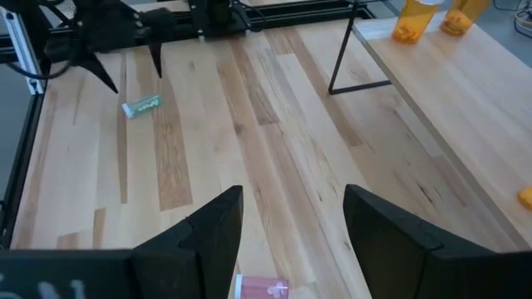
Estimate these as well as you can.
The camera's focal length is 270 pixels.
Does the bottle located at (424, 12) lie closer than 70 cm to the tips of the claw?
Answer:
Yes
